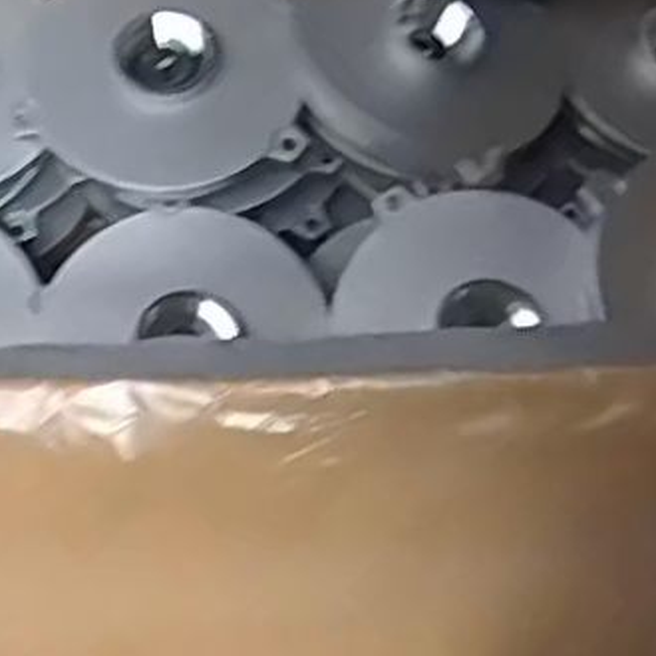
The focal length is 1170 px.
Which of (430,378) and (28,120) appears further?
(28,120)

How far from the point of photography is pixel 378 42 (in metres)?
0.455

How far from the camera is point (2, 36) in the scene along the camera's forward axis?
47.9 cm

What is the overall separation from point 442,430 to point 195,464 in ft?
0.219

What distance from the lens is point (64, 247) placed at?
0.556 meters

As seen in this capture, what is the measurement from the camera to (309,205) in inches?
20.19

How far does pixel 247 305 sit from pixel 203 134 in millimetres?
70

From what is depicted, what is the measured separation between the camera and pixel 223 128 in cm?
45.7

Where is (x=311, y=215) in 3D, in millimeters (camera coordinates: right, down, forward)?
(-7, -50, 515)

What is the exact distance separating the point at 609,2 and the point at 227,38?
0.572 ft

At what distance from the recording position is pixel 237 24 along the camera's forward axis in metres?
0.462

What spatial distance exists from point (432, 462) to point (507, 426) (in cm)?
2.3

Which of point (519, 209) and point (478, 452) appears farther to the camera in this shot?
point (519, 209)

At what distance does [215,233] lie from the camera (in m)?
0.465

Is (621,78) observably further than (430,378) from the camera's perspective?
Yes

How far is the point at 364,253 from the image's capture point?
18.24 inches

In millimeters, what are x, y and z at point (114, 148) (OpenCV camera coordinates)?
(-85, -72, 459)

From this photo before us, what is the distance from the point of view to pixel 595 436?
0.317 m

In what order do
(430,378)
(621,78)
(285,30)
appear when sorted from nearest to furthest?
(430,378), (285,30), (621,78)

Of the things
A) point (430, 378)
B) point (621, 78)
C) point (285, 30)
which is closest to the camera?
point (430, 378)

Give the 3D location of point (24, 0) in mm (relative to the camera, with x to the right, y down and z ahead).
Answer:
(-130, -140, 487)

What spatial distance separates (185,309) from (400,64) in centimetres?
12.7

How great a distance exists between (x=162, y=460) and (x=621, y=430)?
12.2 cm
